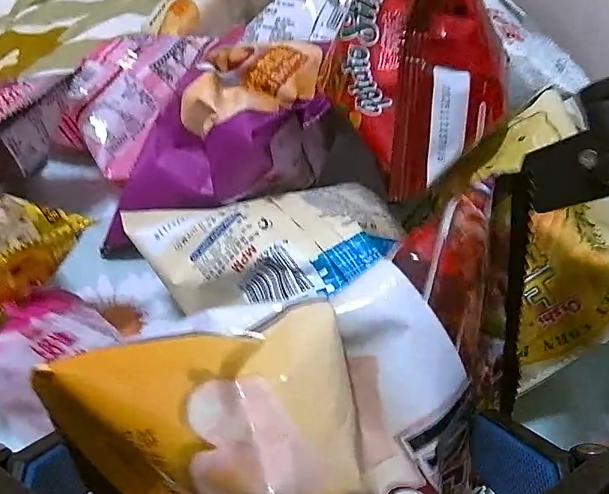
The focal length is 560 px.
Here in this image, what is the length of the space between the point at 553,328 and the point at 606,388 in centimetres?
5.2

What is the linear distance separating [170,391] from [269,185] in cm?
13.7

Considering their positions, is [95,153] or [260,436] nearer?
[260,436]

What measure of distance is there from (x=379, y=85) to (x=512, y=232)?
96 mm

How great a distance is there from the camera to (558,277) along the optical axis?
17.4cm

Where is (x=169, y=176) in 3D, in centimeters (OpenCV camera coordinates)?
(-6.1, -3.2, 24.7)

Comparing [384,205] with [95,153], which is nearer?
[384,205]

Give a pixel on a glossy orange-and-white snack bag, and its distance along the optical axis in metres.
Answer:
[269,430], 0.105 metres

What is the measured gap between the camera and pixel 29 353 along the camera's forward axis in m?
0.152

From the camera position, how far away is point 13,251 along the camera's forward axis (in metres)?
0.195

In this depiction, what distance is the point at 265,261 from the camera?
0.198 m

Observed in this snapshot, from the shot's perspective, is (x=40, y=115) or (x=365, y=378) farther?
(x=40, y=115)

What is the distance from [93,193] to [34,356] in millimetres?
171

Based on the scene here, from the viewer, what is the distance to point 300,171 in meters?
0.232

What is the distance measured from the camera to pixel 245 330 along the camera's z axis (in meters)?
0.117

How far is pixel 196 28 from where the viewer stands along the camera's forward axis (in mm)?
333

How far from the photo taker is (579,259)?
0.170 meters

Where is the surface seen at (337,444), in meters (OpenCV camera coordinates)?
(0.007, 0.040, 0.107)
